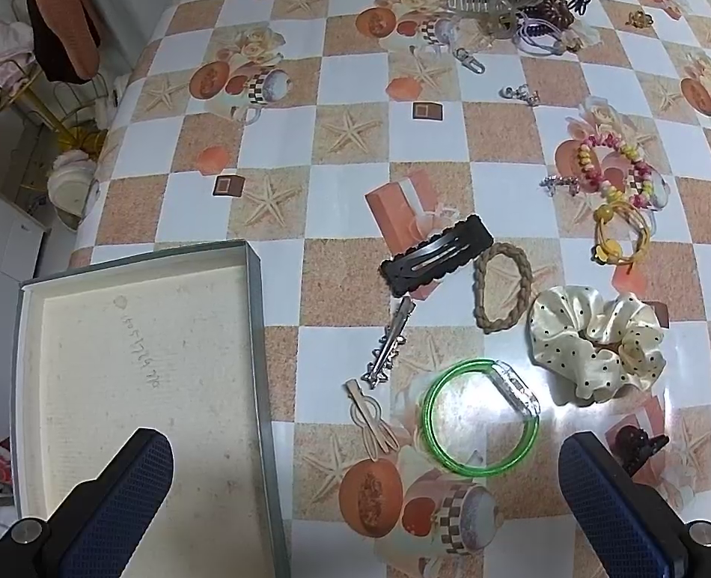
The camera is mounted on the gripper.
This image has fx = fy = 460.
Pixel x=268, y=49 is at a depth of 42.3 centimeters.
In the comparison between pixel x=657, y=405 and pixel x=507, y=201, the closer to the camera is pixel x=657, y=405.
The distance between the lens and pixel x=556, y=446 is 28.0 centimeters.
